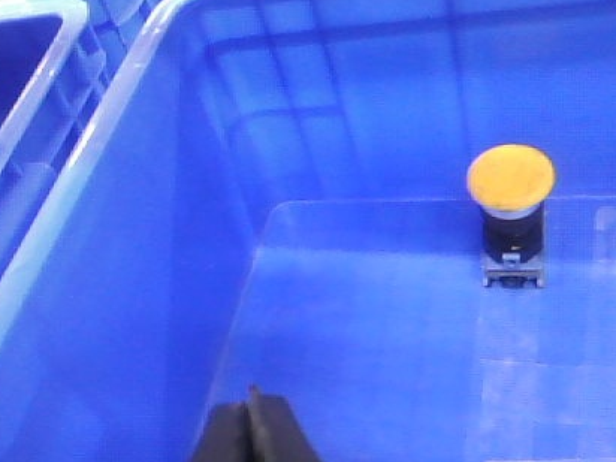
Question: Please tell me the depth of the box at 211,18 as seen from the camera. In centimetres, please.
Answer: 37.1 centimetres

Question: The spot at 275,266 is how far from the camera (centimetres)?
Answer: 43.8 centimetres

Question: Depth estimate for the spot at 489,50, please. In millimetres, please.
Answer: 352 millimetres

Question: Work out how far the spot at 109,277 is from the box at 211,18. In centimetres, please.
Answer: 14.7 centimetres

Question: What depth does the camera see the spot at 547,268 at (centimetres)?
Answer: 39.0 centimetres

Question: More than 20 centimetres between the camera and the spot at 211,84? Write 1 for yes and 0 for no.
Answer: 1

